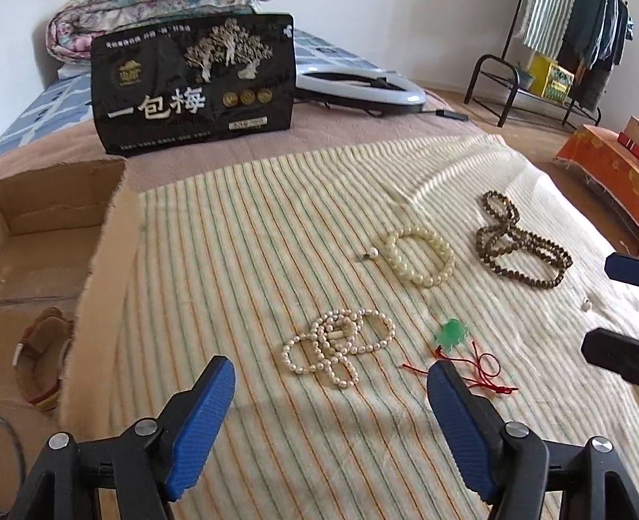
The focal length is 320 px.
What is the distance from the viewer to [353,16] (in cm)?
134.7

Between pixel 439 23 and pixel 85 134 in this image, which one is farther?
pixel 439 23

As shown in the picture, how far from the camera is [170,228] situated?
239mm

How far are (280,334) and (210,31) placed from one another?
323 millimetres

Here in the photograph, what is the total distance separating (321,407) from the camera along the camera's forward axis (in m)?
0.16

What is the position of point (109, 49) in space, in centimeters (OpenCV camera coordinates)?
(-22.7, -23.0, 23.9)

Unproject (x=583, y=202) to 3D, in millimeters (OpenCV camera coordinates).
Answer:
(1225, -293, 1127)

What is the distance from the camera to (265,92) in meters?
0.33

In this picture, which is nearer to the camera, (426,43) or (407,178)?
(407,178)

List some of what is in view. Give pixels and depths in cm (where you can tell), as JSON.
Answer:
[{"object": "clothes rack", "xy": [568, 25]}, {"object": "orange box", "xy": [627, 183]}, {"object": "black snack bag", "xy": [195, 80], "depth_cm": 30.2}, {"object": "brown bead necklace", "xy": [516, 249]}, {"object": "red cord", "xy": [481, 375]}, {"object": "white pearl necklace", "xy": [337, 346]}]

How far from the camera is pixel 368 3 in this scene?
130.5 cm

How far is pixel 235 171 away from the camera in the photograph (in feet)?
0.97

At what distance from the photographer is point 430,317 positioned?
209 millimetres

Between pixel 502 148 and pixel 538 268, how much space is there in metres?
0.27

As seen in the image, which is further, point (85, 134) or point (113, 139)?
point (85, 134)

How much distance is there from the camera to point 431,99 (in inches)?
22.33

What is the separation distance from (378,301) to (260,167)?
17.7cm

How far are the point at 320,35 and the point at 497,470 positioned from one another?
1.80 meters
